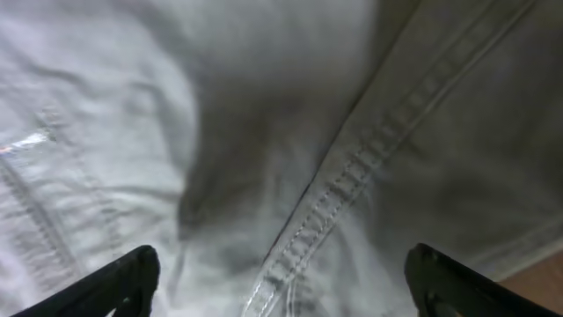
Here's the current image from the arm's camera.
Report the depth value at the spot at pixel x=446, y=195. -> Roughly 11.6 centimetres
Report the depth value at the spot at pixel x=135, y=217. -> Roughly 11.9 centimetres
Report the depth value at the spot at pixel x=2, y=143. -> Roughly 10.9 centimetres
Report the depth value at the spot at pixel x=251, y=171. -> Roughly 11.4 centimetres
